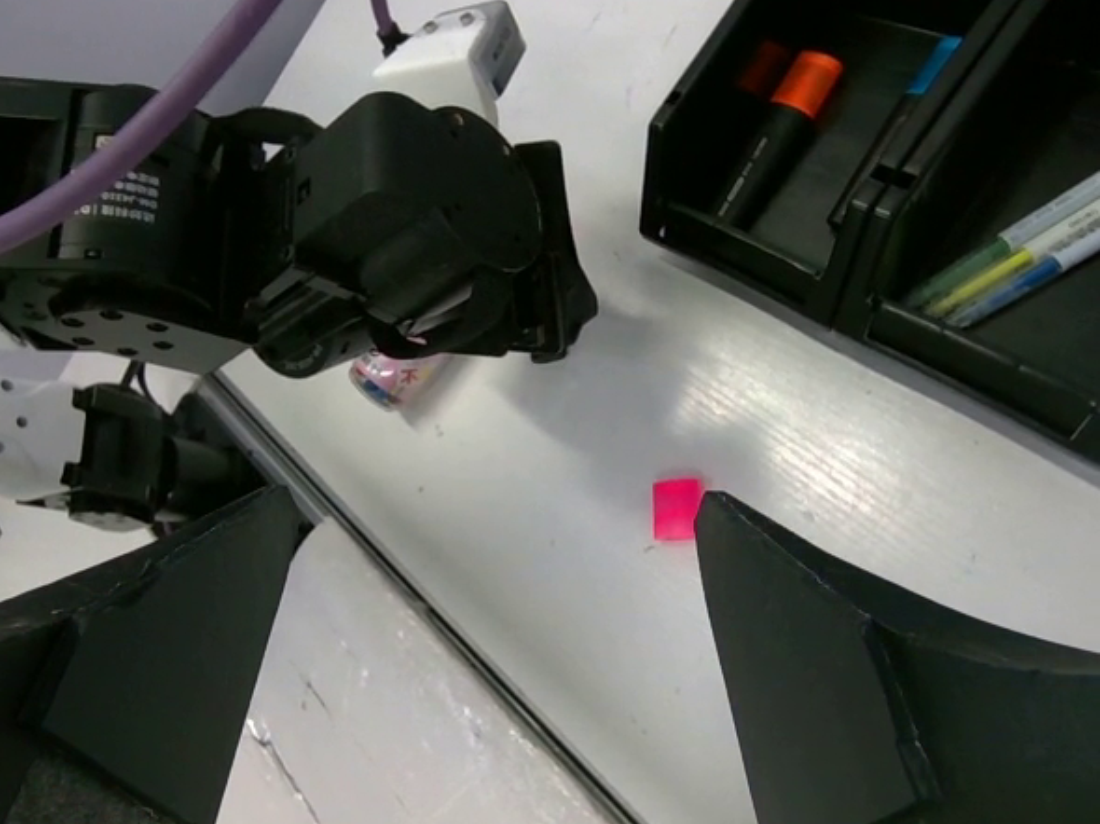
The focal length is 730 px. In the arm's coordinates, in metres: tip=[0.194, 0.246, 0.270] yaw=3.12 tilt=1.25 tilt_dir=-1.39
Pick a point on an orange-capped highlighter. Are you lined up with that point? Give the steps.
Orange-capped highlighter: pixel (783, 138)
Spot straight below the gripper: (779, 596)
Error right in the image: about 0.034 m
Error up in the image: about 0.237 m
Image right, in the arm's axes = (cos(yaw), sin(yaw)) = (cos(3.12), sin(3.12)) = (-1.000, 0.022)
Image up, in the arm's axes = (-sin(yaw), cos(yaw)) = (-0.022, -1.000)
Move = error right * image right + error up * image up = 0.034 * (-1.000, 0.022) + 0.237 * (-0.022, -1.000) = (-0.039, -0.236) m
New position = tip + move = (0.194, 0.246) + (-0.039, -0.236) = (0.155, 0.010) m
Length of the move = sqrt((-0.039)^2 + (-0.236)^2) = 0.239 m
Lined up (within 0.02 m)? 0.239 >= 0.02, so no
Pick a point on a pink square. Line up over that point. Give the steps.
Pink square: pixel (675, 494)
Spot straight below the gripper: (779, 596)
Error right in the image: about -0.044 m
Error up in the image: about 0.053 m
Image right, in the arm's axes = (cos(yaw), sin(yaw)) = (cos(3.12), sin(3.12)) = (-1.000, 0.022)
Image up, in the arm's axes = (-sin(yaw), cos(yaw)) = (-0.022, -1.000)
Move = error right * image right + error up * image up = -0.044 * (-1.000, 0.022) + 0.053 * (-0.022, -1.000) = (0.043, -0.054) m
New position = tip + move = (0.194, 0.246) + (0.043, -0.054) = (0.237, 0.192) m
Length of the move = sqrt(0.043^2 + (-0.054)^2) = 0.069 m
Lined up before the move (within 0.02 m)? 0.069 >= 0.02, so no
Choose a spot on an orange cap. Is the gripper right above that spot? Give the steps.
Orange cap: pixel (811, 79)
Spot straight below the gripper: (779, 596)
Error right in the image: about 0.052 m
Error up in the image: about 0.264 m
Image right, in the arm's axes = (cos(yaw), sin(yaw)) = (cos(3.12), sin(3.12)) = (-1.000, 0.022)
Image up, in the arm's axes = (-sin(yaw), cos(yaw)) = (-0.022, -1.000)
Move = error right * image right + error up * image up = 0.052 * (-1.000, 0.022) + 0.264 * (-0.022, -1.000) = (-0.058, -0.263) m
New position = tip + move = (0.194, 0.246) + (-0.058, -0.263) = (0.136, -0.017) m
Length of the move = sqrt((-0.058)^2 + (-0.263)^2) = 0.269 m
Lined up (within 0.02 m)? 0.269 >= 0.02, so no
